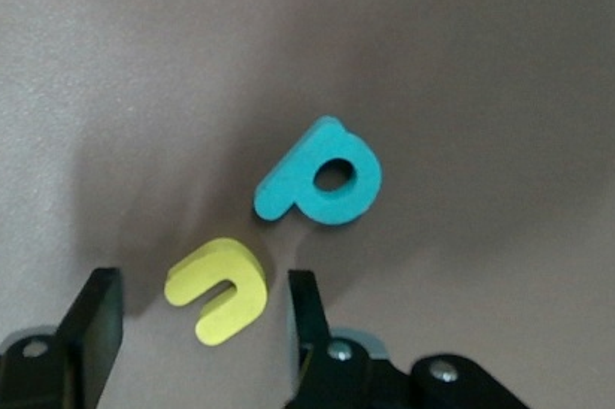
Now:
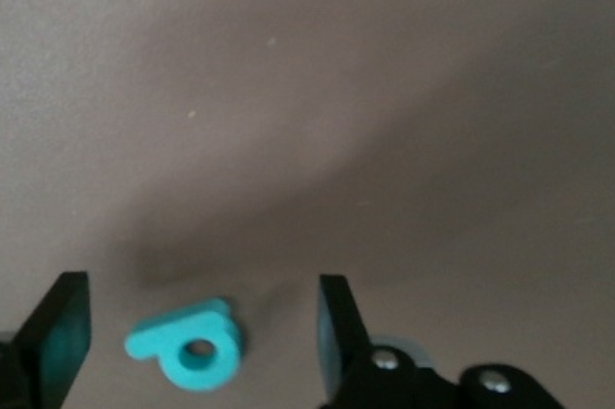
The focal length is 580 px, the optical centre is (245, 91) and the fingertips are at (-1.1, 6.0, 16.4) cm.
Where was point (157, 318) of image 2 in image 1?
[278, 164]
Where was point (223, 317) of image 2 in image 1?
[340, 127]
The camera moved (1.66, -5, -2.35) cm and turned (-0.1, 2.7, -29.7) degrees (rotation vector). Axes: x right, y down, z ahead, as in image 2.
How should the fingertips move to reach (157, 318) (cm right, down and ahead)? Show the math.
Same point in image 1: (278, 164)
Lens distortion: small
With the camera's turn undone = (278, 164) rotated by (0.1, -2.7, 29.7) degrees = (212, 163)
Parallax in y = 163 − 318 = -155 px
Pixels from centre = 163 − 91 = 72 px
Depth = (focal length × move down − pixels from centre × move ahead) ÷ parallax = (580 × (-5) − 72 × (-2.35)) ÷ (-155) = (-2900 − (-169.2)) ÷ (-155) = -2730.8 ÷ (-155) = 17.6 cm
Right of the camera = (x − centre x) × depth ÷ focal length = (157 − 245) × 17.6 ÷ 580 = -2.7 cm
Down from the camera = (y − centre y) × depth ÷ focal length = (318 − 91) × 17.6 ÷ 580 = 6.9 cm
From the fingertips = (right, down, depth) − fingertips = (-2.7, 6.9, 17.6) − (-1.1, 6.0, 16.4) = (-1.6, 0.9, 1.2) cm
Would the fingertips close on that exact spot? maybe
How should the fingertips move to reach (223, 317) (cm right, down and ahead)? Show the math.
Same point in image 1: (340, 127)
Lens distortion: small
With the camera's turn undone = (340, 127) rotated by (0.1, -2.7, 29.7) degrees = (284, 161)
Parallax in y = 161 − 317 = -156 px
Pixels from centre = 161 − 91 = 70 px
Depth = (focal length × move down − pixels from centre × move ahead) ÷ parallax = (580 × (-5) − 70 × (-2.35)) ÷ (-156) = (-2900 − (-164.5)) ÷ (-156) = -2735.5 ÷ (-156) = 17.5 cm
Right of the camera = (x − centre x) × depth ÷ focal length = (223 − 245) × 17.5 ÷ 580 = -0.7 cm
Down from the camera = (y − centre y) × depth ÷ focal length = (317 − 91) × 17.5 ÷ 580 = 6.8 cm
From the fingertips = (right, down, depth) − fingertips = (-0.7, 6.8, 17.5) − (-1.1, 6.0, 16.4) = (0.4, 0.8, 1.1) cm
Would the fingertips close on that exact spot? maybe
